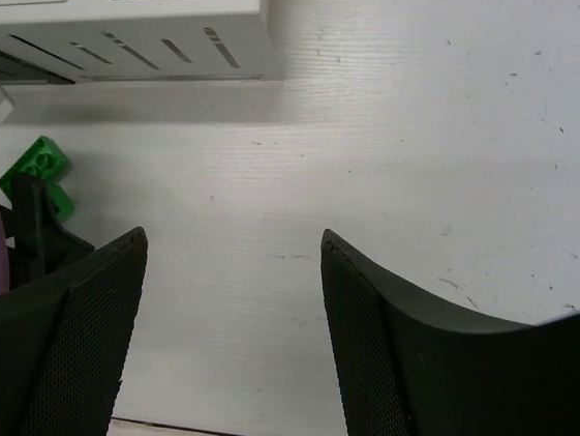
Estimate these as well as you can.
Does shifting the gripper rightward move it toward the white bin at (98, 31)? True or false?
False.
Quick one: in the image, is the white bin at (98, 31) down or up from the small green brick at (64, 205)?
Up.
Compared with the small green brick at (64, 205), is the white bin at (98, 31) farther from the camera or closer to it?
Closer.
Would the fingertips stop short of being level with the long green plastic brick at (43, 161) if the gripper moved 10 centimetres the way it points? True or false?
True.
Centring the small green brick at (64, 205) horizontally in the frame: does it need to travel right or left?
Right.
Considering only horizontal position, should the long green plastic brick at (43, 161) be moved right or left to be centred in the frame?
Right.
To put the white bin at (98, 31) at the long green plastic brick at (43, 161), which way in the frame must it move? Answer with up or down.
Down.
